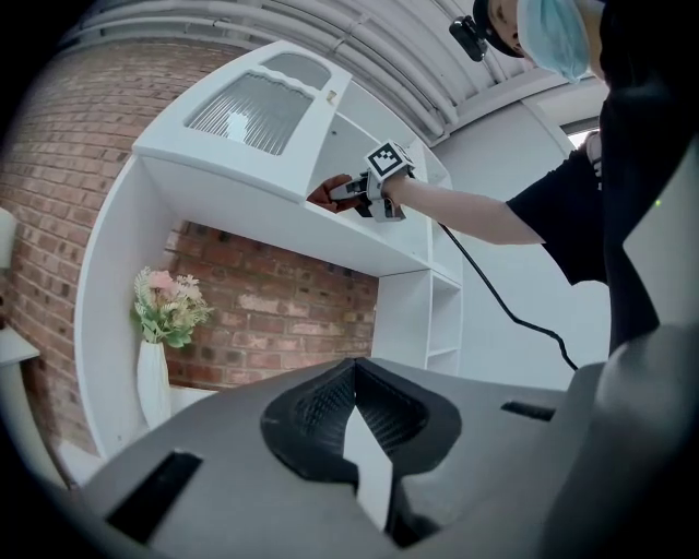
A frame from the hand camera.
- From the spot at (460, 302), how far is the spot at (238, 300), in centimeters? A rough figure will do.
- Close to 81 cm.
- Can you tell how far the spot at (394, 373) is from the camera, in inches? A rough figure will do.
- 3 in, roughly.
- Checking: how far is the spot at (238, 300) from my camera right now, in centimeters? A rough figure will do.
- Around 43 cm.
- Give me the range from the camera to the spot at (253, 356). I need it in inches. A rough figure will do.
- Estimated at 17 in.
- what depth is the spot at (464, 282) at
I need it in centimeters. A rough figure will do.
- That's 93 cm.
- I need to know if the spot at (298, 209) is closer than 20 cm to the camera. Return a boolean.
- False
